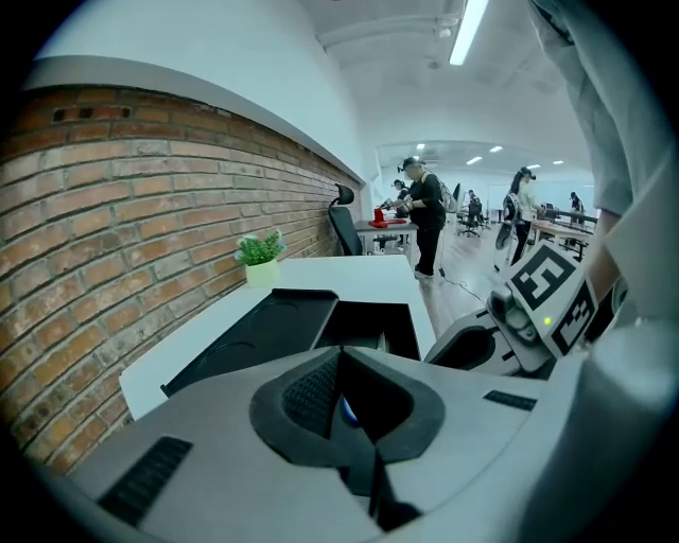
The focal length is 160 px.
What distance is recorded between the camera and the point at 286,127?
64.5 centimetres

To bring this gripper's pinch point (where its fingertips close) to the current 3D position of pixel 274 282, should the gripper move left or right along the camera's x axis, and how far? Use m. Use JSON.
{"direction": "left", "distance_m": 0.252}

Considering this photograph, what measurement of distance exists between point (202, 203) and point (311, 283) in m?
0.476

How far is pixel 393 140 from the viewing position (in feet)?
8.044

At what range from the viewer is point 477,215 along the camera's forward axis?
12.181ft

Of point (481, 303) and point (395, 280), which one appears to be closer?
point (395, 280)

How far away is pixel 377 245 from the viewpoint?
68.98 inches

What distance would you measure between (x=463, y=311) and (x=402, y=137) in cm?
310.0

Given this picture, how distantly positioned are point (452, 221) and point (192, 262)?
5.938m

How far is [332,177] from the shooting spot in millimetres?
1558

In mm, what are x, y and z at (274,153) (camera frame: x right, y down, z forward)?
(-359, -647, 734)

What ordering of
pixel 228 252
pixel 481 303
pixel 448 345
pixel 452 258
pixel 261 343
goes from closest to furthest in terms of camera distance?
pixel 448 345, pixel 261 343, pixel 228 252, pixel 481 303, pixel 452 258

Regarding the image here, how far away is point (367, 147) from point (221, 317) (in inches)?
136.52

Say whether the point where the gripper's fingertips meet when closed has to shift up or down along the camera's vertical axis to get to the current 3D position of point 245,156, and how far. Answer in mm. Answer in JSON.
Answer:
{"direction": "up", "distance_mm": 561}

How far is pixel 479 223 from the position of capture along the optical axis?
12.461 ft

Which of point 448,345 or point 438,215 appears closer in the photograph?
point 448,345

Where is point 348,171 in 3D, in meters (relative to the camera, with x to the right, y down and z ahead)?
(0.117, -1.216, 1.782)

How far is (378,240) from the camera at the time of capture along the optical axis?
169.3 centimetres

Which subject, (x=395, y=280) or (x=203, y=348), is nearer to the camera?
(x=203, y=348)

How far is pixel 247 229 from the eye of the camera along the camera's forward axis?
2.046ft

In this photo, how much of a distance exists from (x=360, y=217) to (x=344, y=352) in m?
3.088

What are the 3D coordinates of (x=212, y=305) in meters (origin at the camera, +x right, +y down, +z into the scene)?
(-0.423, 0.122, 0.447)

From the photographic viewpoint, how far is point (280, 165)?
2.610 ft

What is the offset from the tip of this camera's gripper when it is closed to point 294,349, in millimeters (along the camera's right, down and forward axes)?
(-60, 41, 63)

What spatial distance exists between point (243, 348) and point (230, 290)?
0.475 metres

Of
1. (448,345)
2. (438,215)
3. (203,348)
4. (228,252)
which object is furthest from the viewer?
(438,215)

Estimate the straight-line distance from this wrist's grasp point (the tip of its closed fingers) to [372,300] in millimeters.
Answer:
295
